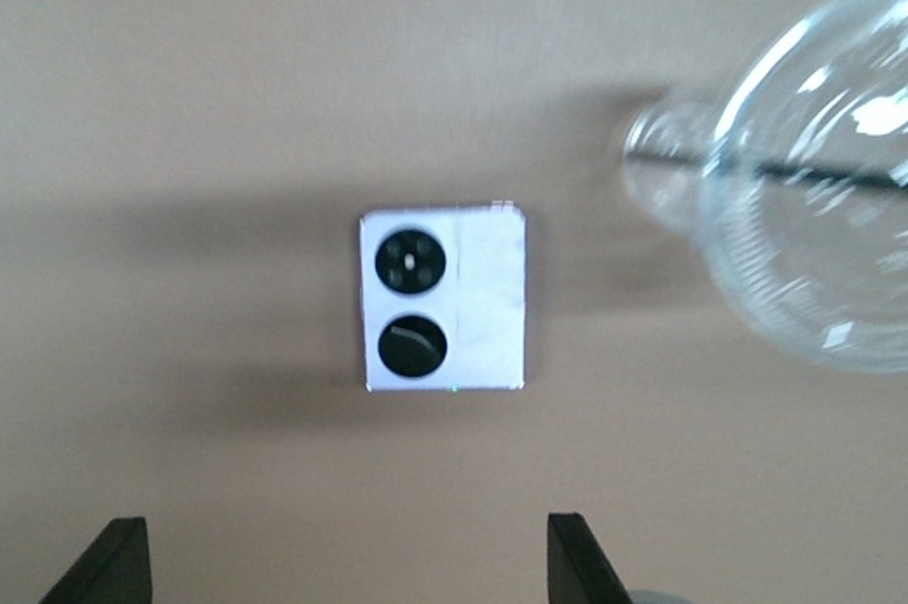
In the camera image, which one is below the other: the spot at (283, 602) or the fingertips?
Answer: The spot at (283, 602)
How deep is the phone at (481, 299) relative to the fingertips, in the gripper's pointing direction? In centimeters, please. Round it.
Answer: About 15 centimeters
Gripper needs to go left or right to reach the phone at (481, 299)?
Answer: Right
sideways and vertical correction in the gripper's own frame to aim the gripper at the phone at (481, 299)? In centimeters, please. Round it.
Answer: Right 5 centimeters, up 3 centimeters
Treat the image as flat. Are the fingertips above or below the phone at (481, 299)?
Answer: Below
